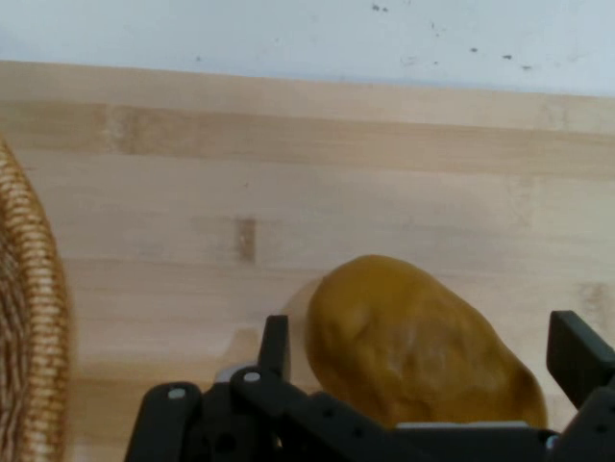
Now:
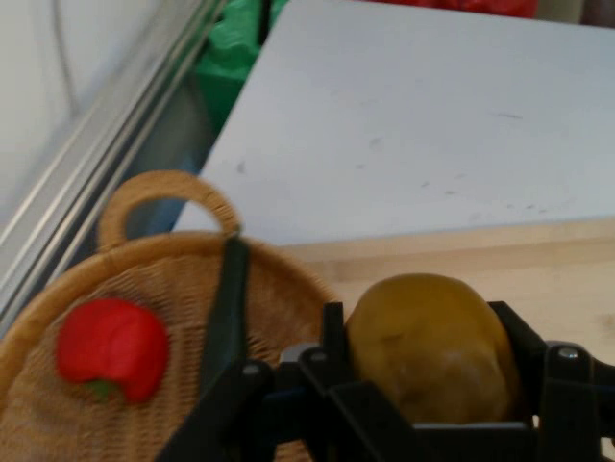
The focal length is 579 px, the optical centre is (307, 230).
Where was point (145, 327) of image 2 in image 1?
out of view
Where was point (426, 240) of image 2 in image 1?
[311, 93]
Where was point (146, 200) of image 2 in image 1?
out of view
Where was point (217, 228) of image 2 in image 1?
out of view
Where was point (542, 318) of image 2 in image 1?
[484, 271]
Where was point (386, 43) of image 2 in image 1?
out of view
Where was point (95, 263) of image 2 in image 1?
out of view
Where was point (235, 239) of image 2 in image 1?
out of view
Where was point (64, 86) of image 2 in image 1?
out of view
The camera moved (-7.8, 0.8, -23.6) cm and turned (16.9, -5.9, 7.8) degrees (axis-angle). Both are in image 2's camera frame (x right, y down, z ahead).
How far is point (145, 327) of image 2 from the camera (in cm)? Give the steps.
Same point in image 1: out of view, so can't triangulate
Estimated depth ~ 41.8 cm
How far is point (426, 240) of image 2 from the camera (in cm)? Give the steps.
Same point in image 1: (311, 93)
Lens distortion: small
Corrected for the turn = (311, 93) rotated by (-16.9, 5.9, -7.8) degrees = (364, 262)
Parallax in x = 364 - 426 = -62 px
Pixels from centre = 364 - 307 = 57 px
Depth = (focal length * move right - pixels from centre * move ahead) / parallax = (579 * (-7.8) - 57 * (-23.6)) / (-62) = (-4516.2 - (-1345.2)) / (-62) = -3171 / (-62) = 51.1 cm
